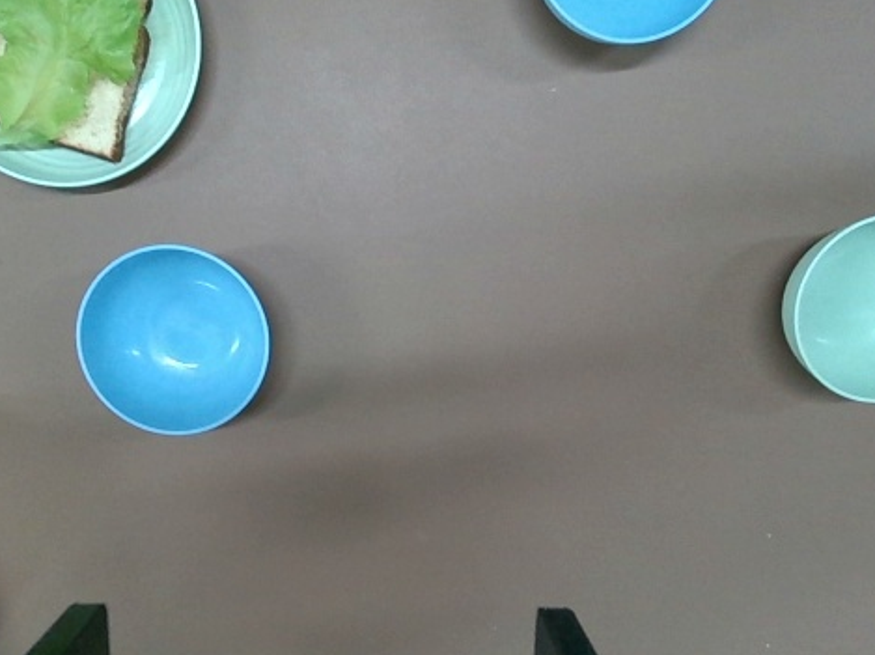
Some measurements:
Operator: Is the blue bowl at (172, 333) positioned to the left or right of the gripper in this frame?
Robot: Pretty sure it's left.
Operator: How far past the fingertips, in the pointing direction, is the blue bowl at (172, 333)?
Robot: Looks like 38.5 centimetres.
